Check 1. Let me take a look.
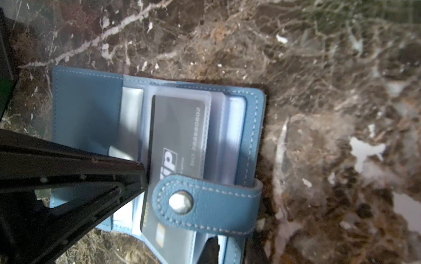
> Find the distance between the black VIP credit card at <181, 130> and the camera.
About 113 millimetres.
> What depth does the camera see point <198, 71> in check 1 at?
About 122 millimetres.
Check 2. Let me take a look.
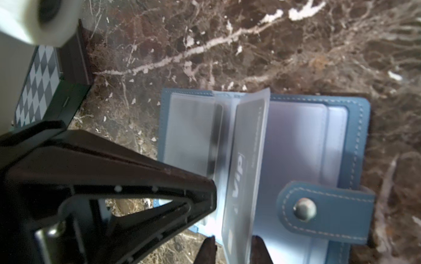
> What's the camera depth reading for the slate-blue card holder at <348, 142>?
About 96 millimetres.
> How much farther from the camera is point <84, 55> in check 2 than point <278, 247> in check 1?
228 millimetres.
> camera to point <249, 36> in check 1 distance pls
About 103 millimetres.
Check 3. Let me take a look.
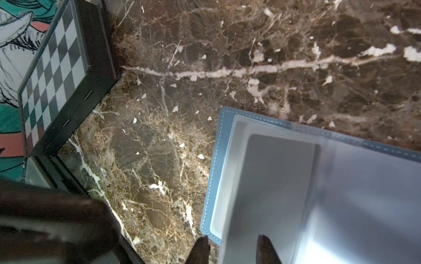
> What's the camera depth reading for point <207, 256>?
About 90 millimetres.
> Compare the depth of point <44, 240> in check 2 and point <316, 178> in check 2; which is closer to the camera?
Point <44, 240> in check 2.
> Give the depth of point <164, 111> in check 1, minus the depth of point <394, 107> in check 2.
35 millimetres.
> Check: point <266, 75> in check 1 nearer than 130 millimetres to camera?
Yes.
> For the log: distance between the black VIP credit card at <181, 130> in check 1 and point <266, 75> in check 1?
About 52 millimetres.
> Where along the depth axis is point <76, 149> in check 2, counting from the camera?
About 100 millimetres.
